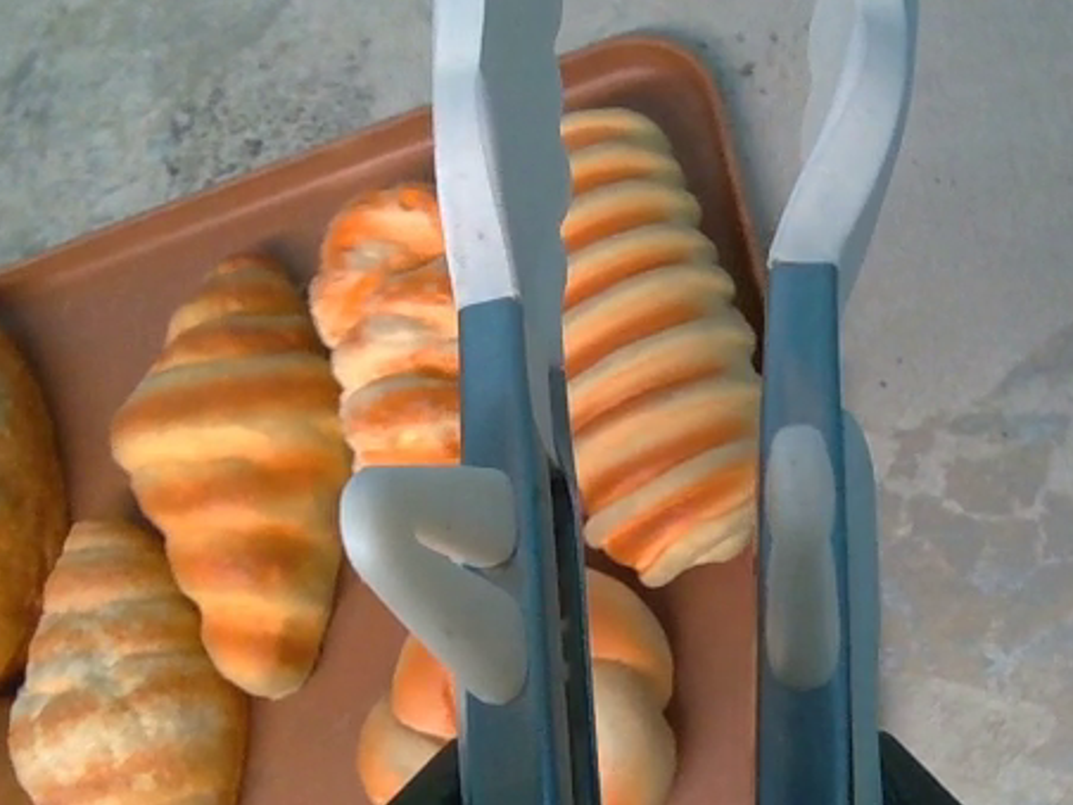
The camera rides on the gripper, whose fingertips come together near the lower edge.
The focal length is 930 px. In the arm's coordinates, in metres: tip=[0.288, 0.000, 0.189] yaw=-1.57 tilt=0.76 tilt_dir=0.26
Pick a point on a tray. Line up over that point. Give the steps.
Tray: pixel (112, 255)
Going straight down, the gripper lands at: (829, 725)
Gap right in the picture ≈ -0.274 m
Gap up in the picture ≈ 0.181 m
Picture right, in the arm's axes = (cos(yaw), sin(yaw)) = (cos(-1.57), sin(-1.57)) = (0.001, -1.000)
Picture up, in the arm's axes = (-sin(yaw), cos(yaw)) = (1.000, 0.001)
Move = gap right × picture right + gap up × picture up = -0.274 × (0.001, -1.000) + 0.181 × (1.000, 0.001) = (0.181, 0.274) m
Goal = tip + move = (0.288, 0.000) + (0.181, 0.274) = (0.469, 0.274) m
Length of the move = √(0.181² + 0.274²) = 0.328 m
Lined up before the move (within 0.02 m)? 0.328 ≥ 0.02, so no
